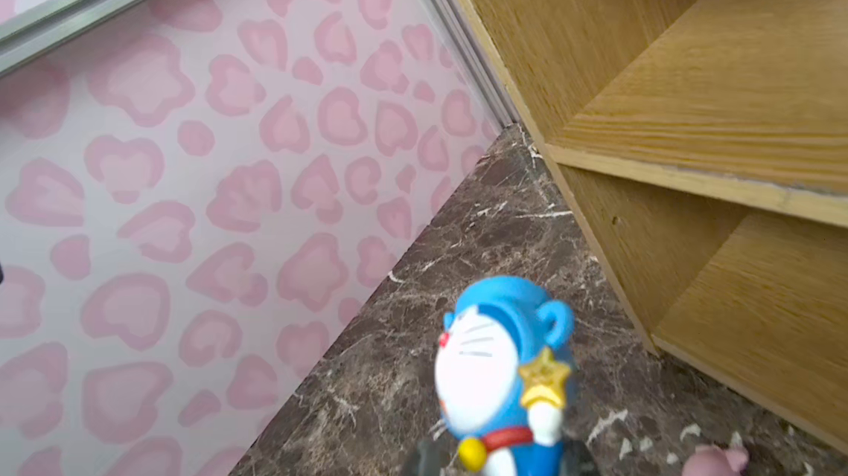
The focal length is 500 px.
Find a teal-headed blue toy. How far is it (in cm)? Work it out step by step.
Location: (501, 362)
Edges: (444, 418), (562, 420)
Span in the image = √((562 - 444)² + (420 - 418)²) = 118 px
Real span ≈ 2.2 cm
Depth = focal length · real span / span in the image = 500 · 2.2 / 118 = 9.3 cm
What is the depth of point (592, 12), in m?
0.27
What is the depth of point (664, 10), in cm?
29.5
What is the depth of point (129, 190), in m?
0.49
